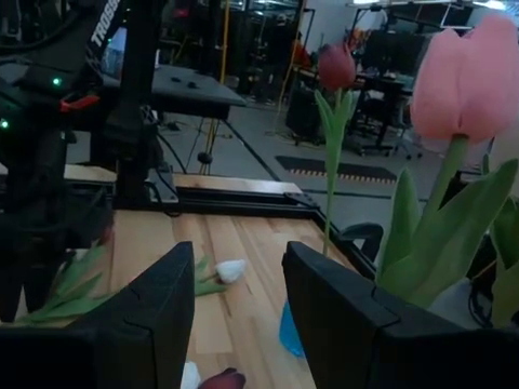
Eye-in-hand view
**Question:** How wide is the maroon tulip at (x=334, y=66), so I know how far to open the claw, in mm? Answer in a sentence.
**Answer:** To grasp the maroon tulip at (x=334, y=66), the gripper must open about 36 millimeters.

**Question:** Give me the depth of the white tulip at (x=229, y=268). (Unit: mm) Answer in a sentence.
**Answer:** Measured from the camera, the white tulip at (x=229, y=268) is 471 millimeters away.

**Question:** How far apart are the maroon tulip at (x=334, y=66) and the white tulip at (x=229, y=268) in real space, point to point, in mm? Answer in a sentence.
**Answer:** The vector from the maroon tulip at (x=334, y=66) to the white tulip at (x=229, y=268) has a length of 276 millimeters.

